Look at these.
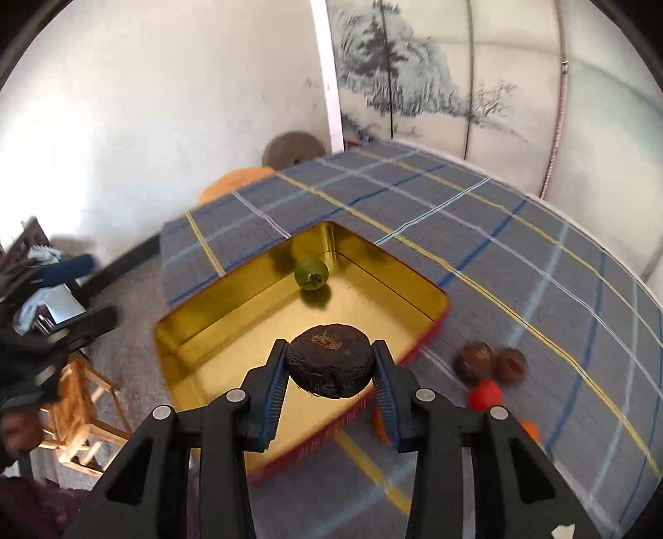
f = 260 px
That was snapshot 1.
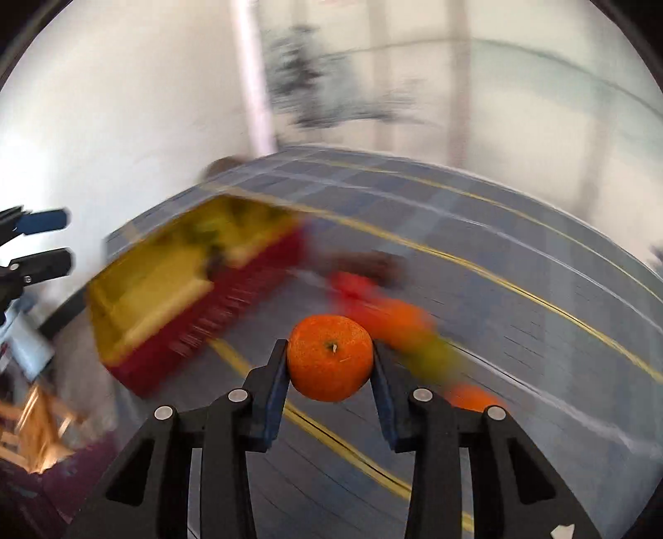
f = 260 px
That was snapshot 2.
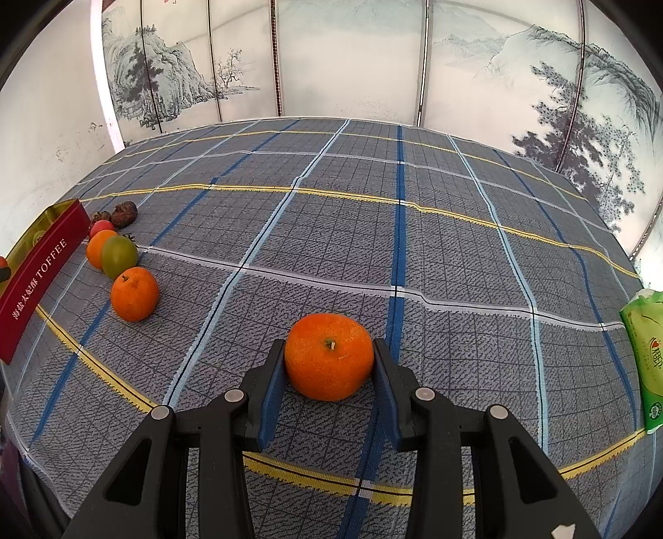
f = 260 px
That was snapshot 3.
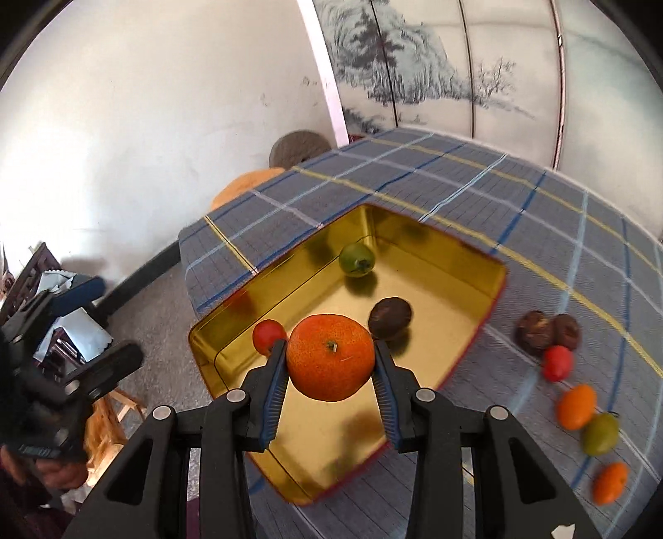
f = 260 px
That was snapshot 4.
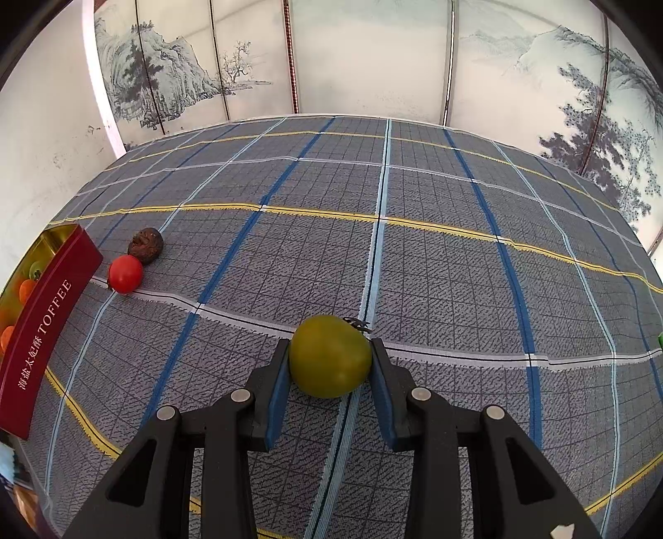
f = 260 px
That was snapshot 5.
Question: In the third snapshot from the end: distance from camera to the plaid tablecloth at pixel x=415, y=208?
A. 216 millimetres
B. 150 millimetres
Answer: A

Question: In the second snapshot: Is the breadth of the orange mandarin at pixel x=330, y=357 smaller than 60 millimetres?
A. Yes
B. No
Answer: A

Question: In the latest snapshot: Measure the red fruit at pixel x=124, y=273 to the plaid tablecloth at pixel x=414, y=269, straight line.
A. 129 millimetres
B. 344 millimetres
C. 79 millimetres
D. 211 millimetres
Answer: D

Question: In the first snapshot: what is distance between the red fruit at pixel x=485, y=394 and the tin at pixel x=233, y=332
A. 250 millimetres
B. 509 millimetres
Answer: A

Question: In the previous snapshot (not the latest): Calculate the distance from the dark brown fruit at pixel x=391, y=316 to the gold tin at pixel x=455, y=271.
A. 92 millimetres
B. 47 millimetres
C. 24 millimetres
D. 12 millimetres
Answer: A

